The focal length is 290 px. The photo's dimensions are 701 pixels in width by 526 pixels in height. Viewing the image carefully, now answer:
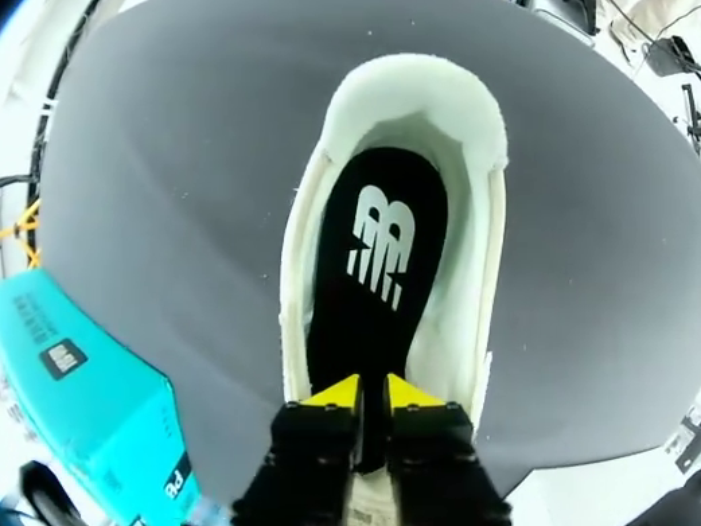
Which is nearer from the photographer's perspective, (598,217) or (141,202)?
(598,217)

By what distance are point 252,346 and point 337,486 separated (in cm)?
16.9

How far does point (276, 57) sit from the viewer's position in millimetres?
159

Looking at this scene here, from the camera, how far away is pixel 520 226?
0.162m

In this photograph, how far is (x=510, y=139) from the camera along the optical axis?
15.1 centimetres

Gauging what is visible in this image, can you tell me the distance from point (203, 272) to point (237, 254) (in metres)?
0.036

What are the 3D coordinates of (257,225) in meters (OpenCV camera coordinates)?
(-0.063, -0.026, 0.186)

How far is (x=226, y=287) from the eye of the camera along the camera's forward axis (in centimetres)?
19.9

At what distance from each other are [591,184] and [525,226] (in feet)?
0.230

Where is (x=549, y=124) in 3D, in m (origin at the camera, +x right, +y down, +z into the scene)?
(0.135, -0.099, 0.143)

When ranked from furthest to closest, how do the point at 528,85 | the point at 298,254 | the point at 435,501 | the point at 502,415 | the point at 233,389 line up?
the point at 233,389
the point at 502,415
the point at 528,85
the point at 298,254
the point at 435,501

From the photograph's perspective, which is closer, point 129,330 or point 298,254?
point 298,254

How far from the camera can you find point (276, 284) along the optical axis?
0.631 ft

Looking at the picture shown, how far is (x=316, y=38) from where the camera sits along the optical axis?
0.153m

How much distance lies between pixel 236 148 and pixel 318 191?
12.0cm

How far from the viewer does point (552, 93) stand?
13.7cm

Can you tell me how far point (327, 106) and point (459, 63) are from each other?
0.307ft

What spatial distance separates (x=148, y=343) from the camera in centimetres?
22.9

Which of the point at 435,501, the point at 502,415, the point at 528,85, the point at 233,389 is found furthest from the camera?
the point at 233,389

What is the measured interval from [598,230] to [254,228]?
0.252 meters

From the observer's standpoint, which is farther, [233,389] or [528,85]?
[233,389]

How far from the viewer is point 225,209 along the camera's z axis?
187 mm

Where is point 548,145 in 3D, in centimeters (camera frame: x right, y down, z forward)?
(13.2, -8.2, 14.7)
